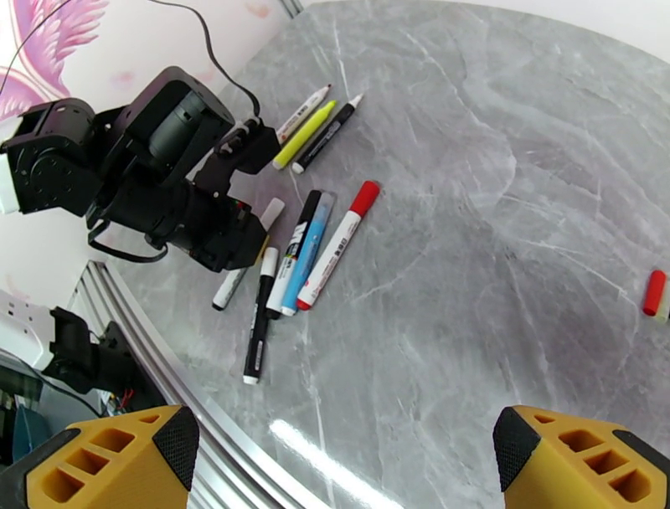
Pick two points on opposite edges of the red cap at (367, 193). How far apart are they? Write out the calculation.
True span ≈ 3.9 cm
Edges: (356, 213), (375, 181)
Apparent span = √((375 - 356)² + (213 - 181)²) = 37 px
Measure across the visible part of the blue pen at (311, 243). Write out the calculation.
True span ≈ 13.6 cm
Edges: (286, 315), (329, 194)
Apparent span = √((329 - 286)² + (315 - 194)²) = 128 px
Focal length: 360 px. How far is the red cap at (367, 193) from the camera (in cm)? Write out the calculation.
Depth = focal length · true span / apparent span = 360 · 3.9 / 37 = 37.9 cm
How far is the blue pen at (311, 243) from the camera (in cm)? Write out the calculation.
Depth = focal length · true span / apparent span = 360 · 13.6 / 128 = 38.2 cm
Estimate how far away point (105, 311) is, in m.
0.482
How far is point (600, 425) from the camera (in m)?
0.064
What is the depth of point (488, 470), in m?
0.222
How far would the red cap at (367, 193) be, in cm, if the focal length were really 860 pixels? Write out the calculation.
Depth = focal length · true span / apparent span = 860 · 3.9 / 37 = 90.6 cm
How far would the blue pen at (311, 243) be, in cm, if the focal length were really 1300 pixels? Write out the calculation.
Depth = focal length · true span / apparent span = 1300 · 13.6 / 128 = 138.1 cm
